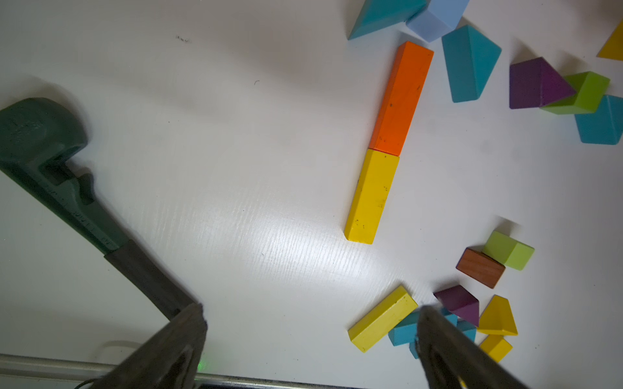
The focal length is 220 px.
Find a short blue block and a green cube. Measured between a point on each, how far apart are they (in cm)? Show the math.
Short blue block: pixel (472, 54), depth ~ 18.3 cm
Green cube: pixel (509, 252), depth ~ 25.0 cm
Gap in the image plane ~ 19.6 cm
Depth gap = 25.0 - 18.3 = 6.7 cm
Total distance = sqrt(gap in the image plane**2 + depth gap**2) = sqrt(19.6**2 + 6.7**2) = 20.7 cm
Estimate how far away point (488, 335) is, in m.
0.32
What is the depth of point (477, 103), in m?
0.23
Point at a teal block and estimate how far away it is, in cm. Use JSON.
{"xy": [381, 14], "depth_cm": 16.3}
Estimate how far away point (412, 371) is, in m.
0.32
